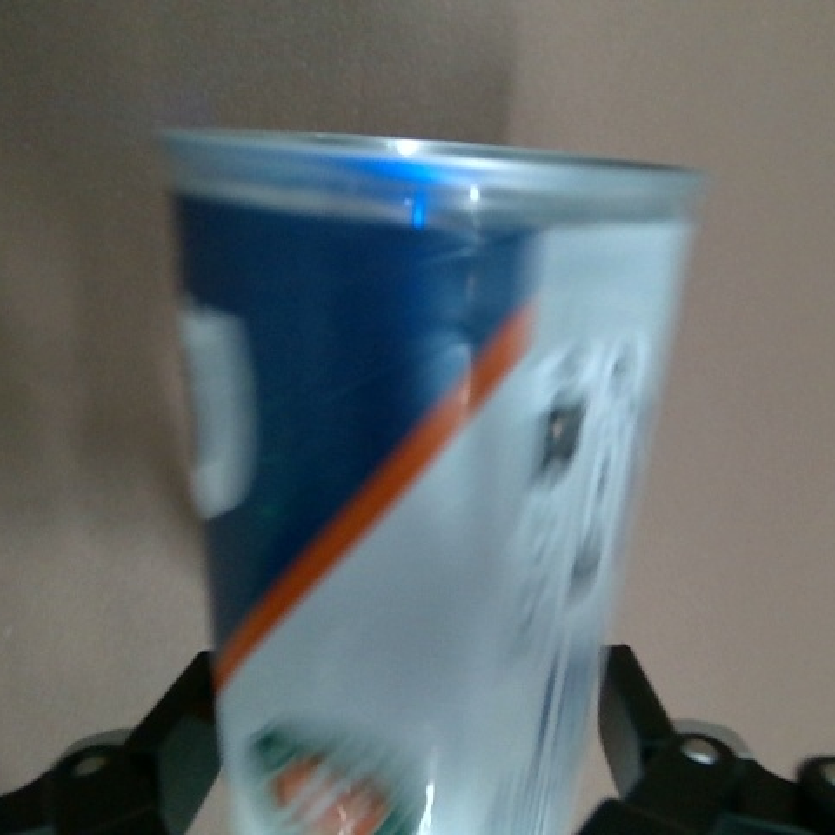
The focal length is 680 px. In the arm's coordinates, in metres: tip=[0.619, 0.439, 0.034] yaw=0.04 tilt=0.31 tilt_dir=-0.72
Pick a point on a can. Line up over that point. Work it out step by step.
Can: pixel (428, 326)
Going straight down, the gripper lands at: (416, 665)
Offset right in the picture ≈ -0.002 m
Offset up in the picture ≈ 0.091 m
Picture right, in the arm's axes = (cos(yaw), sin(yaw)) = (cos(0.04), sin(0.04)) = (0.999, 0.040)
Picture up, in the arm's axes = (-sin(yaw), cos(yaw)) = (-0.040, 0.999)
Move = offset right × picture right + offset up × picture up = -0.002 × (0.999, 0.040) + 0.091 × (-0.040, 0.999) = (-0.006, 0.091) m
New position = tip + move = (0.619, 0.439) + (-0.006, 0.091) = (0.613, 0.530) m
Distance to move = √((-0.006)² + 0.091²) = 0.091 m
Lined up before moving (within 0.02 m)? 0.091 ≥ 0.02, so no
